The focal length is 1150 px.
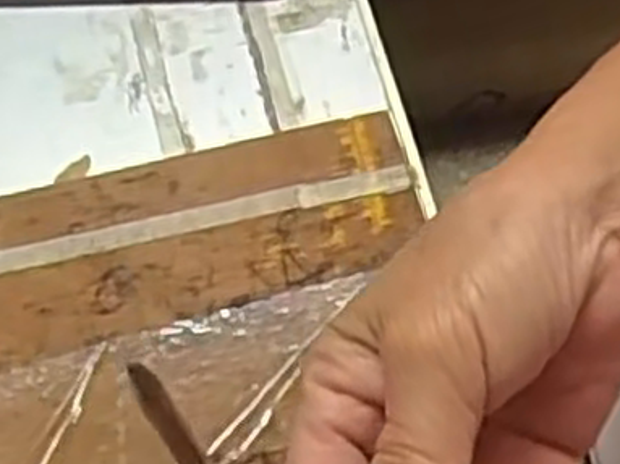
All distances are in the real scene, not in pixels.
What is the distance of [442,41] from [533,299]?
36.15 inches

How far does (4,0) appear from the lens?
48.6cm

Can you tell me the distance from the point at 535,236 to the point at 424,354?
0.039 meters

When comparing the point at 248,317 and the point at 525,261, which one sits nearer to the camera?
the point at 525,261

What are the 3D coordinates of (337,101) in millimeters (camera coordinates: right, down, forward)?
(11, -53, 466)

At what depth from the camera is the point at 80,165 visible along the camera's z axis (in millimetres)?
454

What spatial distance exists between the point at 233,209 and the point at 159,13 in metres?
0.106

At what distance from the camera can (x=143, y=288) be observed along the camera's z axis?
0.420 metres

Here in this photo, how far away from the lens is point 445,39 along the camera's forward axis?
115.7 cm

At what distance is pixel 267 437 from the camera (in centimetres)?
39.6

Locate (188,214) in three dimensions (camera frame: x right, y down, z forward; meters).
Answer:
(-0.045, -0.007, 0.431)

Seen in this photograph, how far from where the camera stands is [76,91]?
1.544 feet

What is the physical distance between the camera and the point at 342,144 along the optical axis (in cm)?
44.4

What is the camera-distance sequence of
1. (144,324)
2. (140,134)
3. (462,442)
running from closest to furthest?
(462,442), (144,324), (140,134)

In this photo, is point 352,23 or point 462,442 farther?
point 352,23

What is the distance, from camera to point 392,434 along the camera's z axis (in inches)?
10.26

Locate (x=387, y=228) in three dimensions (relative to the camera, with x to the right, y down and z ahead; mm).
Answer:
(29, -1, 429)

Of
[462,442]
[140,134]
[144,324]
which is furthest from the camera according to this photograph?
[140,134]

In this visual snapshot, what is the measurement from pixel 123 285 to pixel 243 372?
55mm

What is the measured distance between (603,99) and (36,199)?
0.739 ft

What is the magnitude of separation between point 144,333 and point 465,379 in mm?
179

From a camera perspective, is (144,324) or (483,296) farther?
(144,324)

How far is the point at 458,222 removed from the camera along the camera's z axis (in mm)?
279
